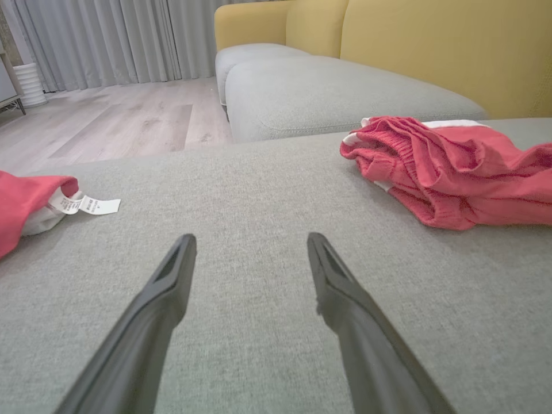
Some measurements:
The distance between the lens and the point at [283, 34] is 2.5 m.
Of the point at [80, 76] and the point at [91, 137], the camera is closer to the point at [91, 137].
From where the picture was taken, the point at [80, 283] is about 0.2 m away.
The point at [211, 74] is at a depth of 3.4 m.
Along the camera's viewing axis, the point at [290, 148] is 0.4 m out.
